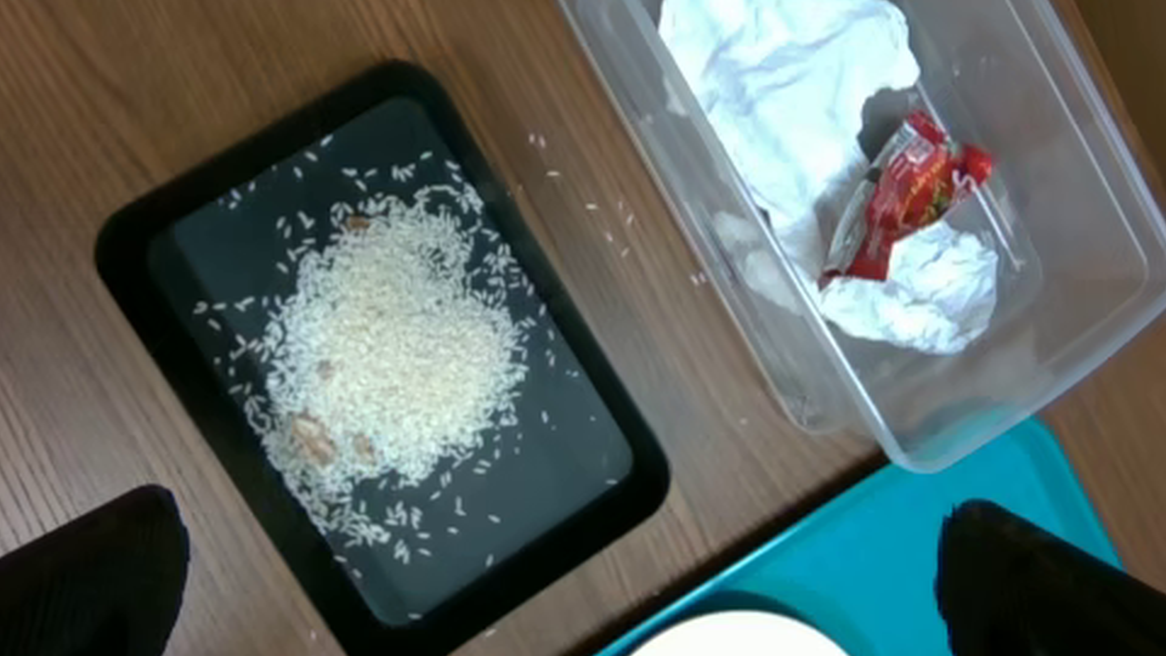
wondering how long the black tray is
Give it in inches. Answer: Somewhere around 11.3 inches.
Teleop here, how wide is the black tray so I can set the jaws, in inches? Answer: About 7.8 inches, judging by the image.
In this picture, how far from the camera is the black tray, in inches? Answer: It's about 16.1 inches away.
